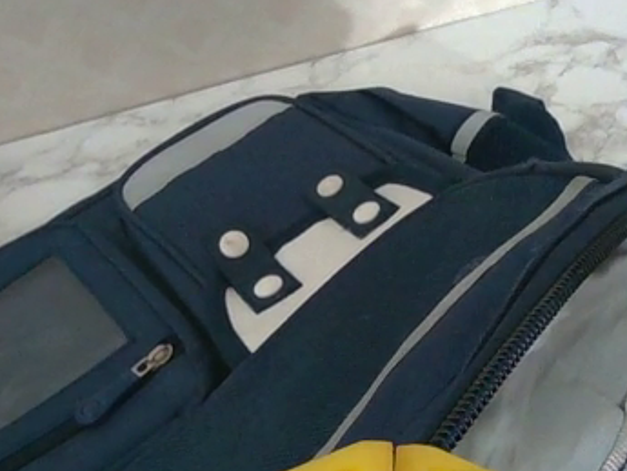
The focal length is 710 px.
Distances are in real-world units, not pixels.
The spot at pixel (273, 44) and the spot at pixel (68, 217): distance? About 20.4 centimetres.
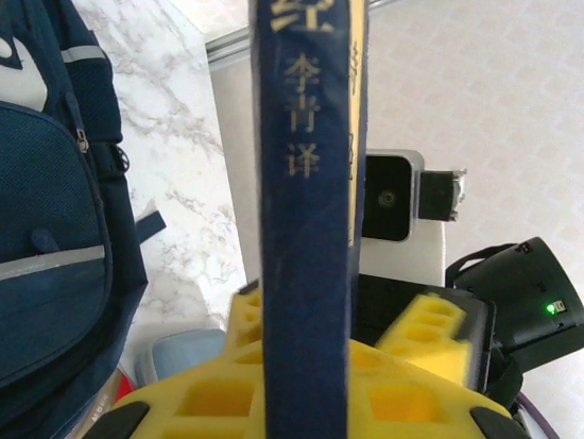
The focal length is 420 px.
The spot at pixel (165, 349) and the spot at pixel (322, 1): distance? About 43.4 centimetres.
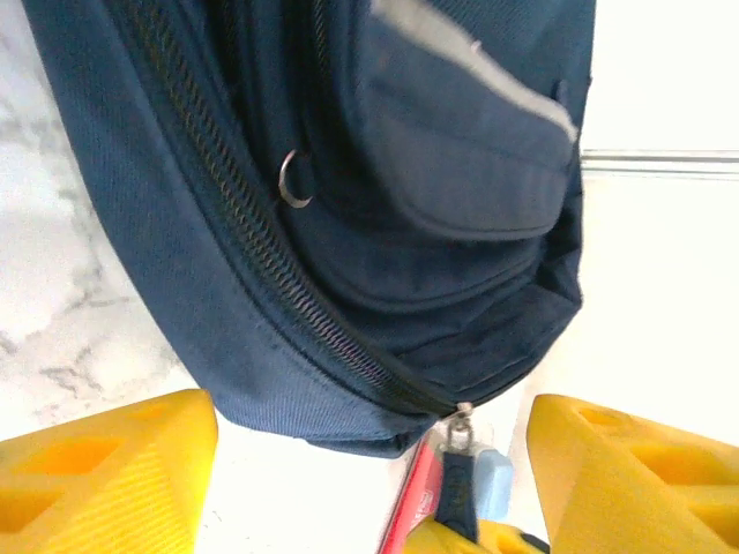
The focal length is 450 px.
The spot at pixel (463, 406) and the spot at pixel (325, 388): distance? About 5.2 centimetres.
